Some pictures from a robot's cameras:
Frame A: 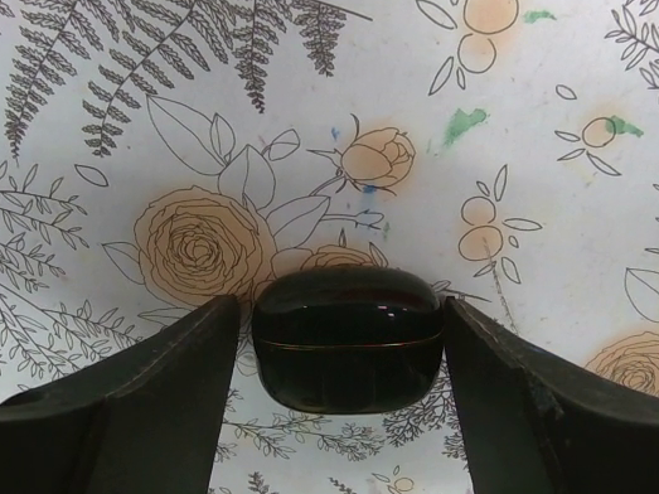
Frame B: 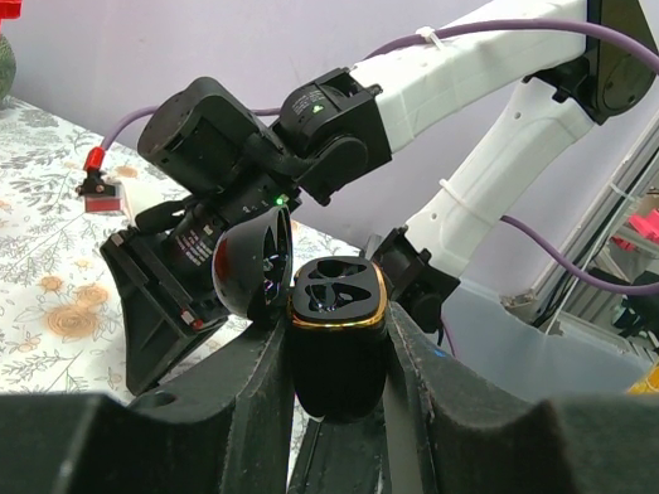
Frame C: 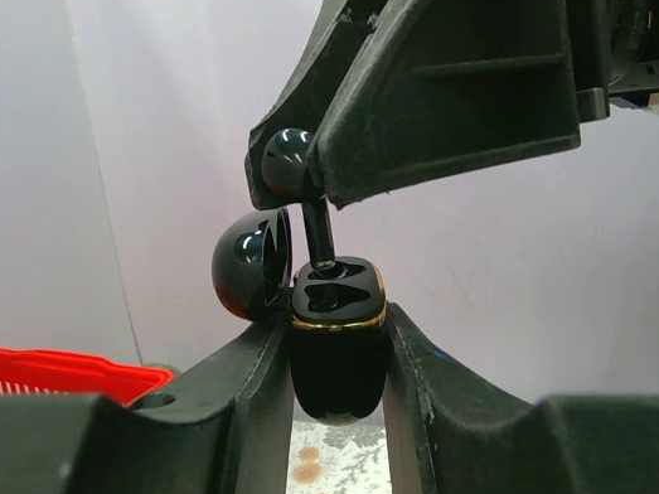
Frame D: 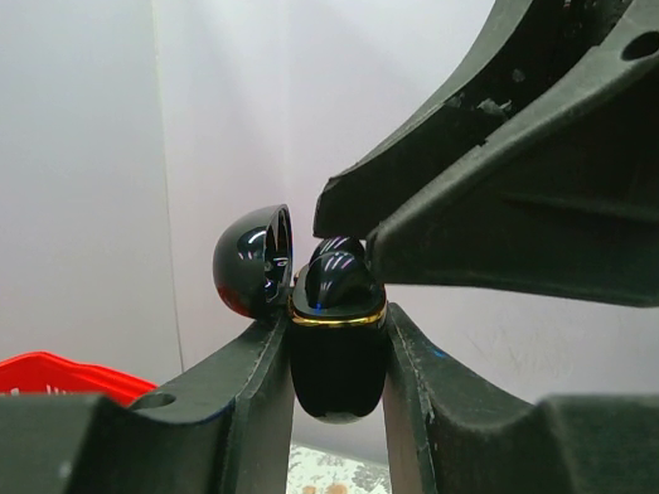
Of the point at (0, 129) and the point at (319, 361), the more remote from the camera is the point at (0, 129).
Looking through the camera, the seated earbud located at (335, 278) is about 10.9 cm away.
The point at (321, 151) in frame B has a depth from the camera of 35.0 cm.
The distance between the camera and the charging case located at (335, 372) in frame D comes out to 10.8 cm.
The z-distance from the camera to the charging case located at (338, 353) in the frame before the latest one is 11.5 cm.
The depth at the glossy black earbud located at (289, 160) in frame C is 10.4 cm.
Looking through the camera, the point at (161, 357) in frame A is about 9.8 cm away.
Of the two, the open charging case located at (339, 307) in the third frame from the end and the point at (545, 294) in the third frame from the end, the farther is the point at (545, 294) in the third frame from the end.
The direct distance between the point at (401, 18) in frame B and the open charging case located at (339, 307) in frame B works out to 65.2 cm.
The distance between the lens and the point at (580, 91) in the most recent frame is 11.2 cm.
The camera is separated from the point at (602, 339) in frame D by 61.7 cm.
